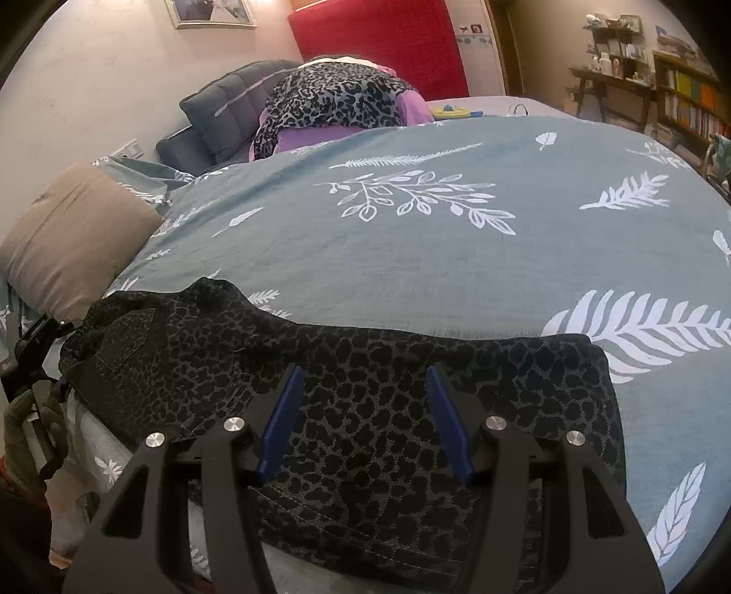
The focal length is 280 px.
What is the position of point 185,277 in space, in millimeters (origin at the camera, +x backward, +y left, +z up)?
(-367, 271, 34)

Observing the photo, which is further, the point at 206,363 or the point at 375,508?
the point at 206,363

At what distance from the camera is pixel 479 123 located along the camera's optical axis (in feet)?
1.585

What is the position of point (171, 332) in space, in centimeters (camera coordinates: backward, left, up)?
(-23.1, 19.0, -3.2)

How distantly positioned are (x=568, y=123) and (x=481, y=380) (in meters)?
0.656

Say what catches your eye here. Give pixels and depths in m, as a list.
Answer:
- bedspread [411, 256]: 0.275 m
- pants [366, 402]: 0.145 m

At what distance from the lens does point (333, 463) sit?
12.6 cm

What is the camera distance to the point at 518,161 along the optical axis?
37.1cm

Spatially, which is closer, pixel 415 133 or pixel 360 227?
pixel 360 227

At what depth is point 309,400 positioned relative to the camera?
0.159m

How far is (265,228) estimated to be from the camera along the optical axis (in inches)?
16.01

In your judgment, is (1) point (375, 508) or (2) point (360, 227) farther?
(2) point (360, 227)

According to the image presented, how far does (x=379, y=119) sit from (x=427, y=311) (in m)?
0.854

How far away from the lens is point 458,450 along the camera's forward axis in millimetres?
71

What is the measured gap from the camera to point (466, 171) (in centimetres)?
38.7

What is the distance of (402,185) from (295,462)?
1.265 ft

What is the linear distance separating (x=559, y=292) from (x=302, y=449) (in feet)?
0.737

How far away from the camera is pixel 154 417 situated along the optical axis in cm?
18.3
